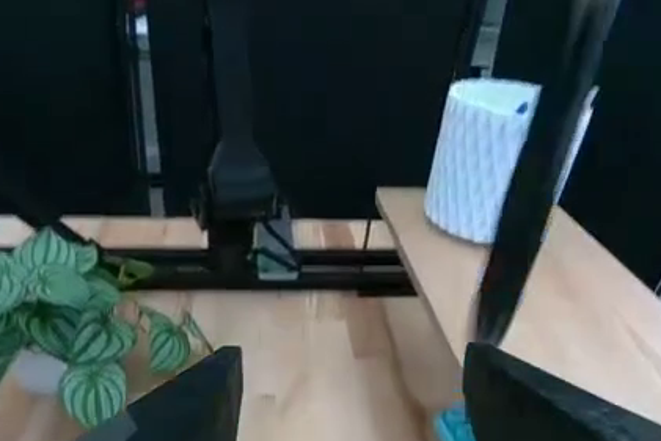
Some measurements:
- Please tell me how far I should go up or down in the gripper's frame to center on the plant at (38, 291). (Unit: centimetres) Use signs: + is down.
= +9
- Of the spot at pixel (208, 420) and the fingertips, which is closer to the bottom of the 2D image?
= the spot at pixel (208, 420)
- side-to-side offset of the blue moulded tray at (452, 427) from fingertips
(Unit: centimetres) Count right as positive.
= +12
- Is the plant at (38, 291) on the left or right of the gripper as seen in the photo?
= left
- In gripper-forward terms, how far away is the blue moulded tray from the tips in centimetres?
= 28
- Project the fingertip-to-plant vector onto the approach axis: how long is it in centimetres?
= 27
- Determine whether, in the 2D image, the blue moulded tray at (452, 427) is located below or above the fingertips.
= below
